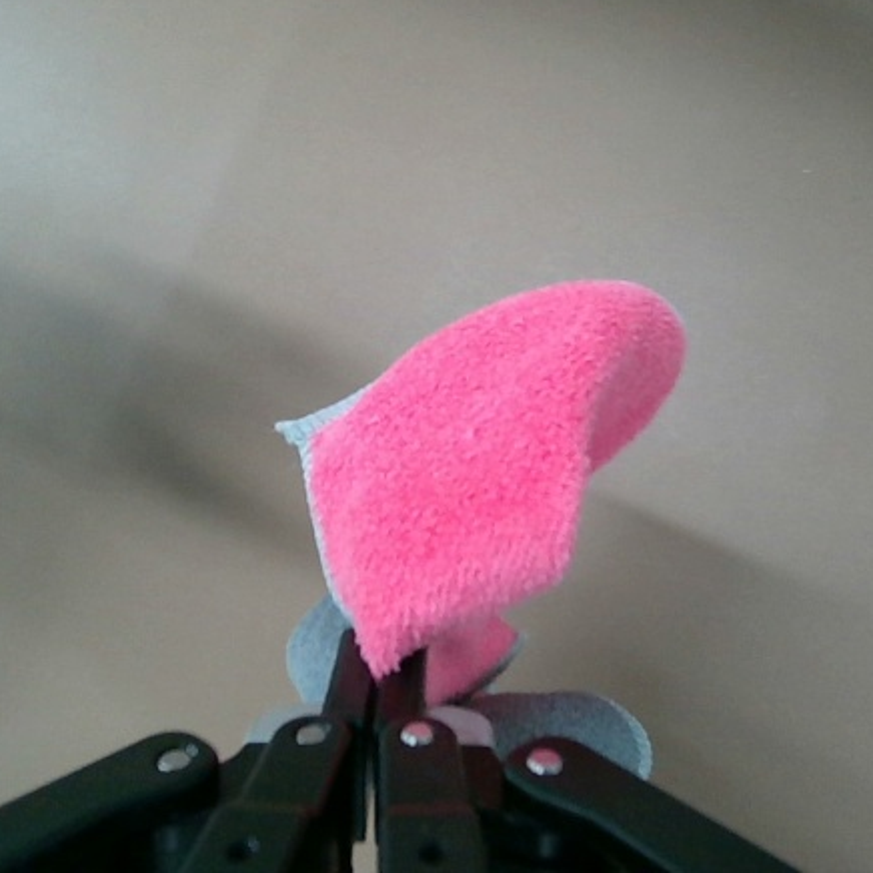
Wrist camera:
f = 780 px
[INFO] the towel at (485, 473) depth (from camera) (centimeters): 15.4
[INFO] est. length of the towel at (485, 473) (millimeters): 93
